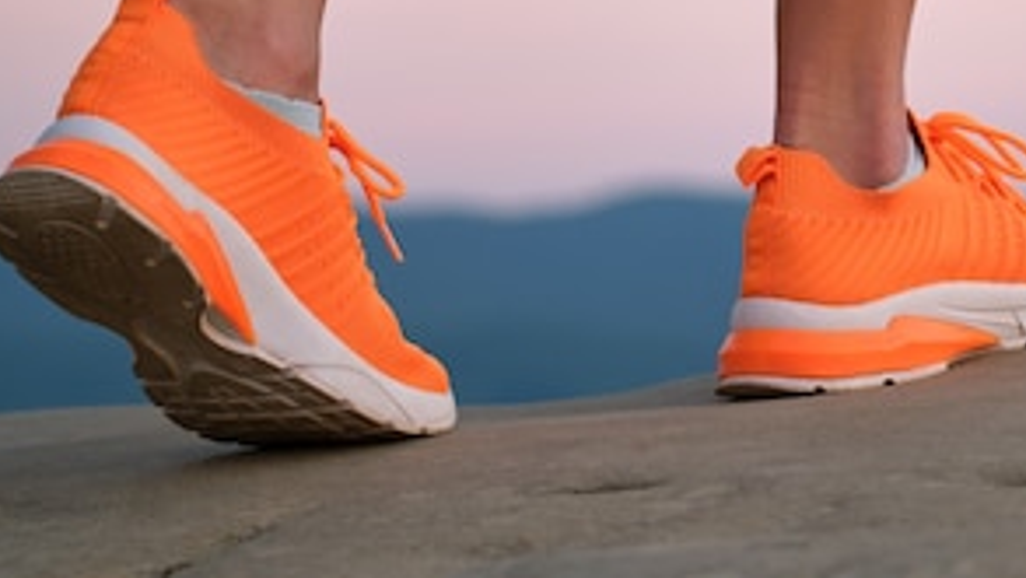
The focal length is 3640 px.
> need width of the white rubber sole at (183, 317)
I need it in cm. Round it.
about 8 cm
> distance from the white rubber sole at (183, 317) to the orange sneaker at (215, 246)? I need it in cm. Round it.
about 3 cm
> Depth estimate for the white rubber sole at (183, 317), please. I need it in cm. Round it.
about 152 cm
